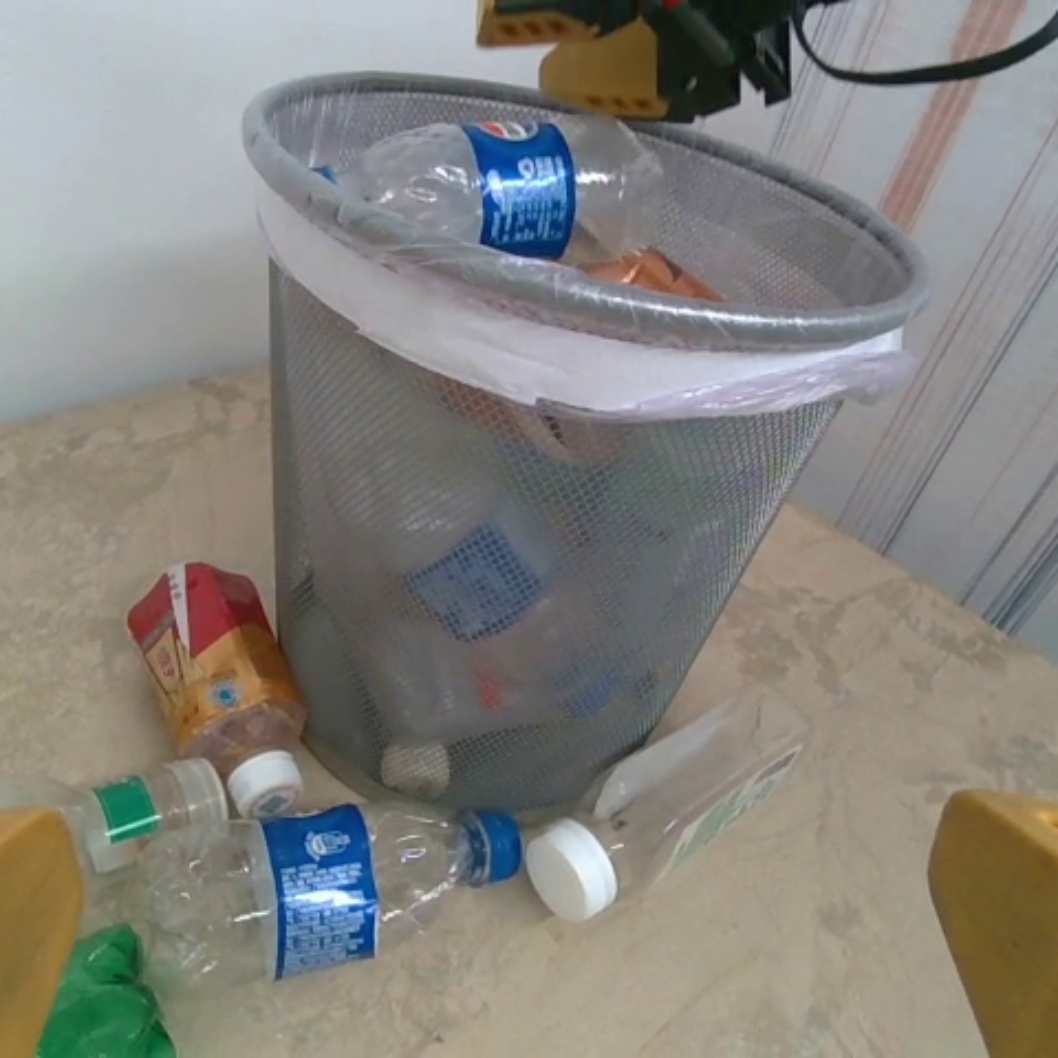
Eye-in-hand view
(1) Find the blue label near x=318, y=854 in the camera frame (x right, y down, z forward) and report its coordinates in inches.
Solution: -2.7, 5.2, 13.4
